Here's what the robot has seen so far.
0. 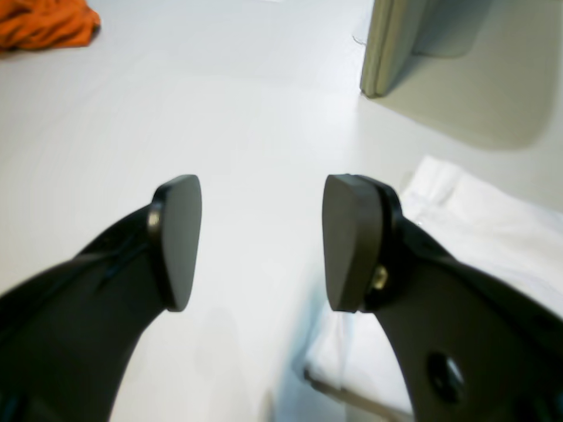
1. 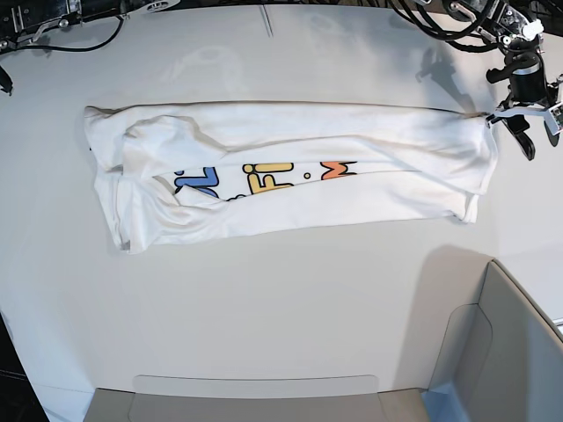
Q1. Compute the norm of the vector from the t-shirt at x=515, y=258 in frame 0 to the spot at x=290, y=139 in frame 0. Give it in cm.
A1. The Euclidean distance from the t-shirt at x=515, y=258 in frame 0 to the spot at x=290, y=139 in frame 0 measures 21.8 centimeters.

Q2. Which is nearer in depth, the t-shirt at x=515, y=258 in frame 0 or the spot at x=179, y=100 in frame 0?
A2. Weighing the t-shirt at x=515, y=258 in frame 0 against the spot at x=179, y=100 in frame 0 for camera distance, the nearer is the t-shirt at x=515, y=258 in frame 0.

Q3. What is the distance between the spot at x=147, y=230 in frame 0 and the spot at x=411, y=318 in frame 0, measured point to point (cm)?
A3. The spot at x=411, y=318 in frame 0 lies at a distance from the spot at x=147, y=230 in frame 0 of about 6.9 centimeters.

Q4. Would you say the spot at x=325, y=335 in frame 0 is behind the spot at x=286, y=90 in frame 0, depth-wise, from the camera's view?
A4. No.

